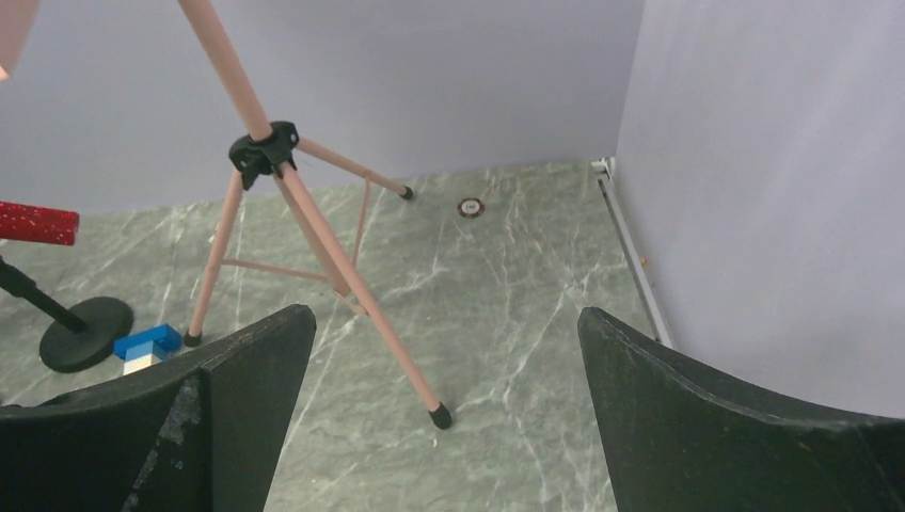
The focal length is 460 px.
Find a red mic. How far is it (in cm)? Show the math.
Position in the image: (29, 223)
Endpoints: (35, 241), (40, 207)
Apparent span = √((40 - 35)² + (241 - 207)²) = 34 px
True span ≈ 3.6 cm
Depth = focal length × true span / apparent span = 460 × 3.6 / 34 = 48.7 cm
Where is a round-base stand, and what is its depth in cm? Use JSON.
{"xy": [74, 351], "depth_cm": 58.5}
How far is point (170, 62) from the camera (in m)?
0.596
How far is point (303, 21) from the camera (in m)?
0.568
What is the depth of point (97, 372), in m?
0.579
